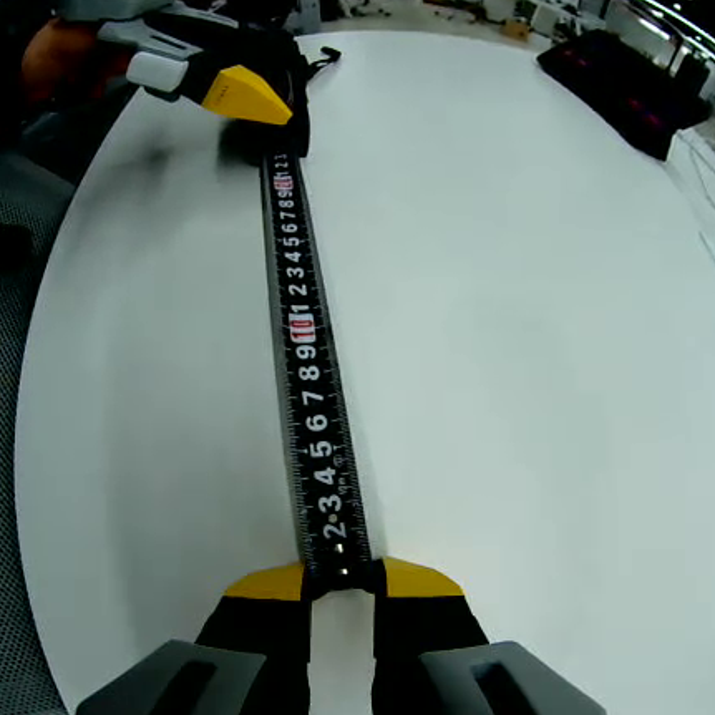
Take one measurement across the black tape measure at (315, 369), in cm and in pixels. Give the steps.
Physical size ~ 2.2 cm
Edge pixels: (279, 376), (337, 366)
Size in the image = sqrt((337 - 279)**2 + (376 - 366)**2) = 59 px
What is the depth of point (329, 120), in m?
0.201
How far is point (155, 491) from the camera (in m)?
0.134
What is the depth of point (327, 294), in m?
0.158
